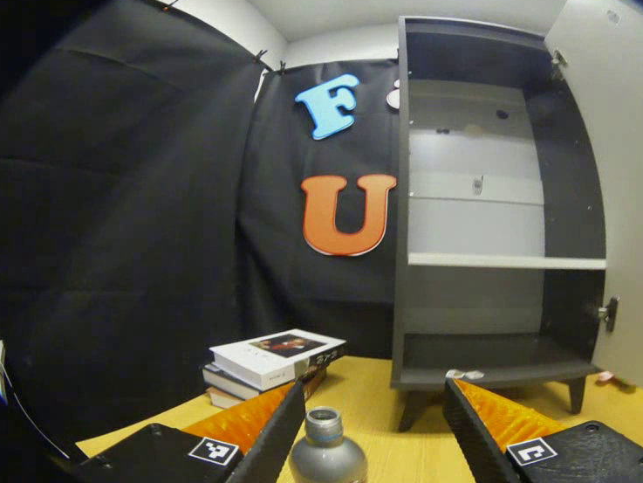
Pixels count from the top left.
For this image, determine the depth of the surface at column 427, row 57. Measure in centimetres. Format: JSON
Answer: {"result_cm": 51.6}
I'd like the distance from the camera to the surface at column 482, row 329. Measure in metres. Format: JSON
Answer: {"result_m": 0.504}
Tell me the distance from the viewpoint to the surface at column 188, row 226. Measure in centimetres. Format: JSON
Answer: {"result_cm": 79.4}
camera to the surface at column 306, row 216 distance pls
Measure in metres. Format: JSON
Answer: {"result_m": 0.879}
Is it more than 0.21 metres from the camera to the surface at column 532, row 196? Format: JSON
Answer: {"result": true}
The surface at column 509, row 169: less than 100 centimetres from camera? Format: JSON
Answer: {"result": true}
